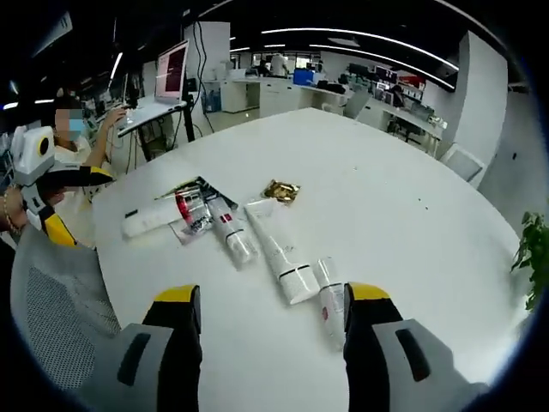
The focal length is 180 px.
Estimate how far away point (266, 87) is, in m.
2.485
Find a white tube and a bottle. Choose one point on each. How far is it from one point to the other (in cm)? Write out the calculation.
White tube: at (292, 270), depth ~ 20.9 cm
Bottle: at (332, 291), depth ~ 18.8 cm
Difference in the image plane ~ 5.0 cm
Depth difference = 20.9 - 18.8 = 2.1 cm
Straight-line distance = sqrt(difference in the image plane**2 + depth difference**2) = sqrt(5.0**2 + 2.1**2) = 5.4 cm
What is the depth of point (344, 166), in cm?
45.6
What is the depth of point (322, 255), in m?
0.261
